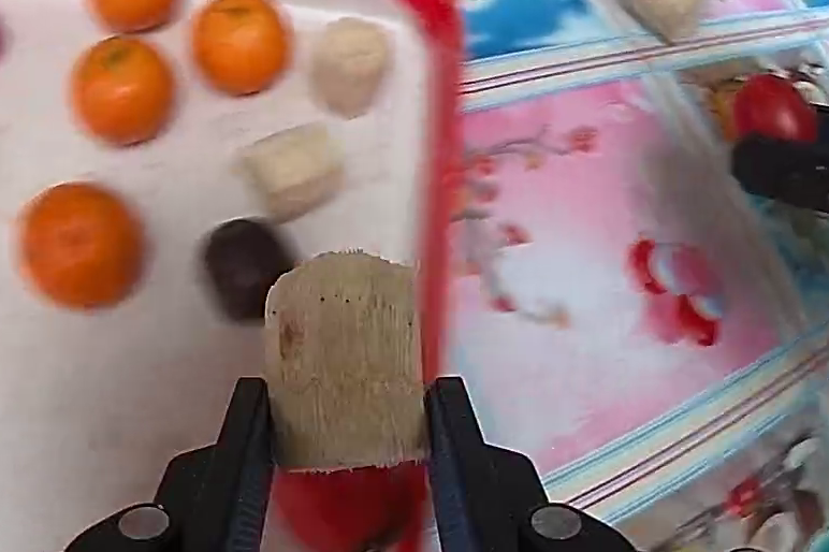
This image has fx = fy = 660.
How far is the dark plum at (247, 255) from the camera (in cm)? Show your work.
True size: about 2.7 cm
Opposite edges: (217, 306), (267, 222)
Size in the image = sqrt((267 - 217)^2 + (306 - 222)^2) = 98 px
Distance = focal length * true size / size in the image = 660 * 2.7 / 98 = 18.2 cm
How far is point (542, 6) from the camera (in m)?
0.27
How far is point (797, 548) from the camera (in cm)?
17.0
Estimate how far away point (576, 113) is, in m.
0.24
